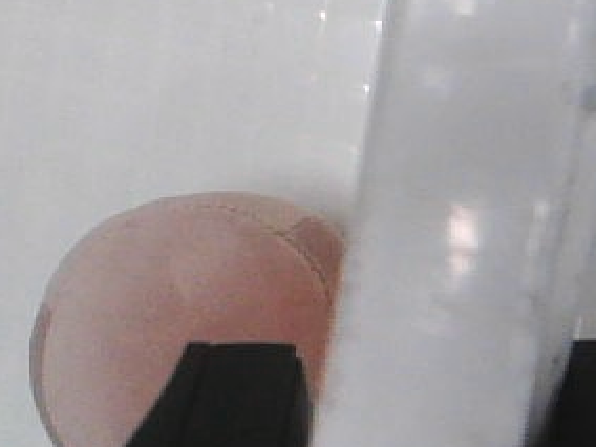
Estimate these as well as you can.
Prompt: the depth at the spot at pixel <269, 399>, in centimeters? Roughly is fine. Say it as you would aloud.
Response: ten centimetres

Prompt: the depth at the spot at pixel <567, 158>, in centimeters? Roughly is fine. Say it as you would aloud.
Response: seven centimetres

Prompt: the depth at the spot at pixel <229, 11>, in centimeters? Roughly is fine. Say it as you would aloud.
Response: thirty-three centimetres

